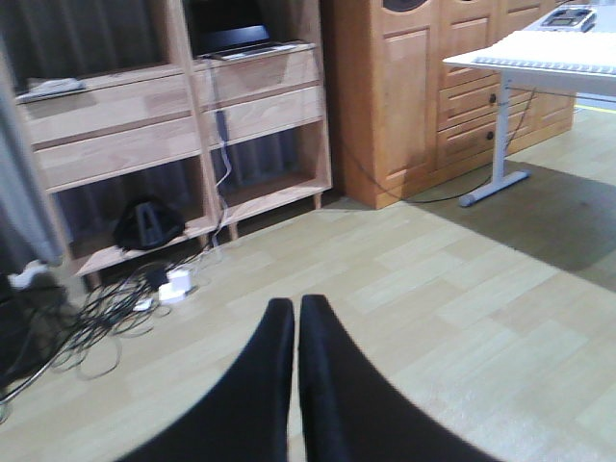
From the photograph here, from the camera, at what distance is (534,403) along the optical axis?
3.879 ft

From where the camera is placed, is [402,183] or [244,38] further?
[402,183]

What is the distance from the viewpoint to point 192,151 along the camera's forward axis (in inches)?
72.53

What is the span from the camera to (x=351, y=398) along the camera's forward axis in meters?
0.074

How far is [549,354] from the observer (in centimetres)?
132.2

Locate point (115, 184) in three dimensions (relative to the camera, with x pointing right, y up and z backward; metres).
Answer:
(-0.776, 0.109, -2.051)

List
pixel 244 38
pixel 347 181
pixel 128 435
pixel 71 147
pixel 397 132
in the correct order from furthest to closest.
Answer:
pixel 347 181 > pixel 397 132 > pixel 244 38 > pixel 71 147 > pixel 128 435

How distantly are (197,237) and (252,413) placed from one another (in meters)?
1.989

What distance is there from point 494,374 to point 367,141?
1143mm

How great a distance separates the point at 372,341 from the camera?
1.442 metres

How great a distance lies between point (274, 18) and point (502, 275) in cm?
145.8

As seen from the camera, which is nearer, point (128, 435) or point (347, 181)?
point (128, 435)

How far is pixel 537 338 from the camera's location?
1.381 meters

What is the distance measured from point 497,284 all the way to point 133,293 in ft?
4.131

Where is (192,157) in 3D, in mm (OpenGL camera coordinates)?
(-426, 217, -1967)

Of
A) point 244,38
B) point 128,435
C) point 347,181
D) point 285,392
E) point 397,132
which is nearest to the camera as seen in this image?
point 285,392

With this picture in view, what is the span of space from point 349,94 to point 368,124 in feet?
0.528

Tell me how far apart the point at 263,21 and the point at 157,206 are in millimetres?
892

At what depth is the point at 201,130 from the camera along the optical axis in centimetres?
183.1

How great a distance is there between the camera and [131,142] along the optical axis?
1717 millimetres

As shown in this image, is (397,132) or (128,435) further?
(397,132)

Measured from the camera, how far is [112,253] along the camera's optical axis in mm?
1750

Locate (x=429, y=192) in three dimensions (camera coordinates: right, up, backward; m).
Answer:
(0.651, 0.082, -2.328)
